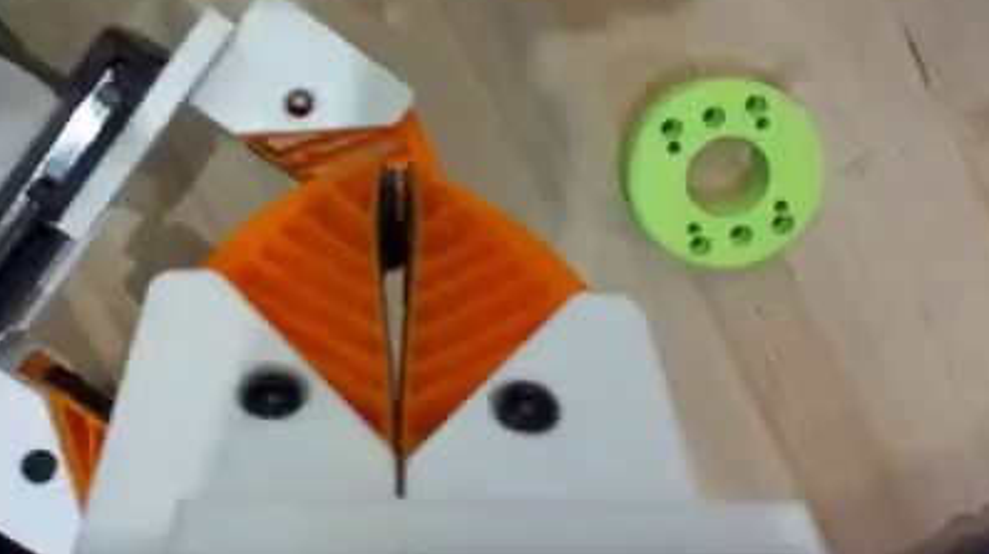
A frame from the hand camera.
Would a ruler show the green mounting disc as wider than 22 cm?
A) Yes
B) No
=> B
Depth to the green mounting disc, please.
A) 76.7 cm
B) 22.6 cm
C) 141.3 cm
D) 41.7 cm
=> D
